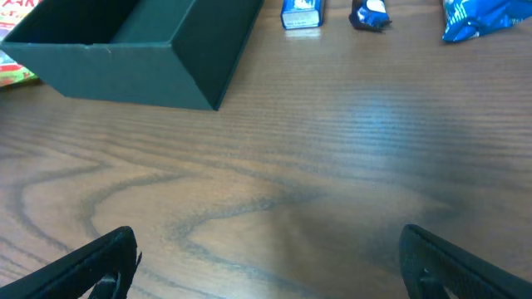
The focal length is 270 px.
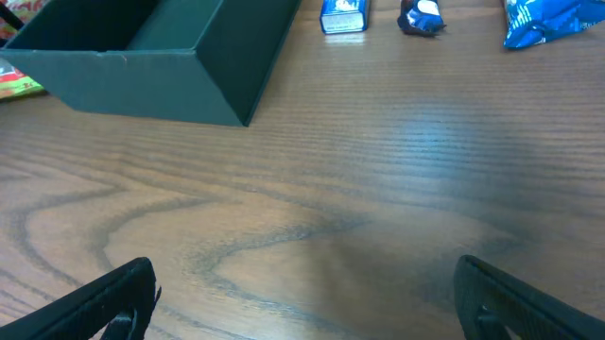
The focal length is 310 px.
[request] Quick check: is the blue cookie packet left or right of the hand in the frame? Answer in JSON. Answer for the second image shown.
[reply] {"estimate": "right"}
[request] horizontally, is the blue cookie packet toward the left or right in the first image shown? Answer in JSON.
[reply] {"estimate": "right"}
